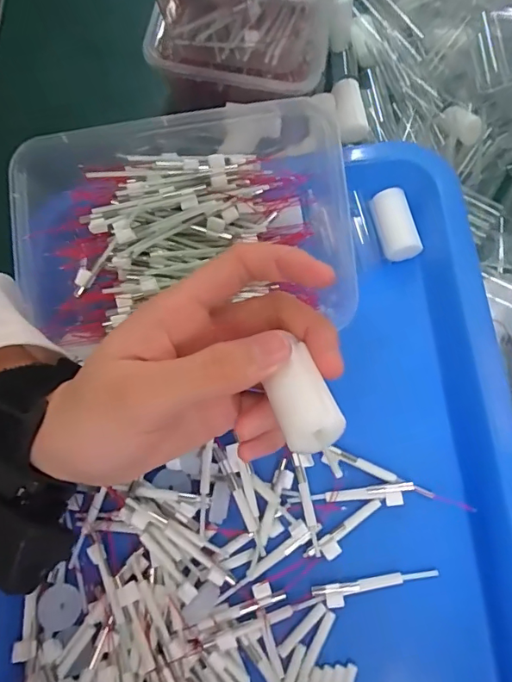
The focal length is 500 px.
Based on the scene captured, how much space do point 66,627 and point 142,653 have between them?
0.044m

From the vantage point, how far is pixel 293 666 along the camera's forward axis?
23.7cm

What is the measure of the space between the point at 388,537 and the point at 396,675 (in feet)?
0.199

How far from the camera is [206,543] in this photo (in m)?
0.254

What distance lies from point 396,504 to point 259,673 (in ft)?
0.341

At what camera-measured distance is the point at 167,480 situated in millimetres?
268

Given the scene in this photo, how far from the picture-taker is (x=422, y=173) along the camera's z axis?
288 mm

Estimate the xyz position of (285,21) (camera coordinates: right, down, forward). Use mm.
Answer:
(19, -203, 315)

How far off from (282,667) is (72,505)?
0.437 feet

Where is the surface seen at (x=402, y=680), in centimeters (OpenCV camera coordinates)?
(6.9, 16.0, 23.3)

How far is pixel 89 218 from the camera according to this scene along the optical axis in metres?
0.269

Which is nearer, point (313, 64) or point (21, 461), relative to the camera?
point (21, 461)

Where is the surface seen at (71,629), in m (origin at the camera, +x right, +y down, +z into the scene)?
(-0.093, 0.145, 0.250)

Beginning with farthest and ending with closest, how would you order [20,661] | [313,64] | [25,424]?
[313,64], [20,661], [25,424]

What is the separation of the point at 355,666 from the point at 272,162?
0.260 metres

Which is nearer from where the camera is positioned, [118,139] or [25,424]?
[25,424]

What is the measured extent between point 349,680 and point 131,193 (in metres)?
0.265

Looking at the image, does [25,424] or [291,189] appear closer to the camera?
[25,424]

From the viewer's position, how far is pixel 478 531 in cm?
24.4

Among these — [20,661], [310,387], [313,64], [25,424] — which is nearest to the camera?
[310,387]

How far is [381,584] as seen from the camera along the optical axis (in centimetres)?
24.5

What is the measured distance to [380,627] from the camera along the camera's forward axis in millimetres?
242

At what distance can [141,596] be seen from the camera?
0.242 m
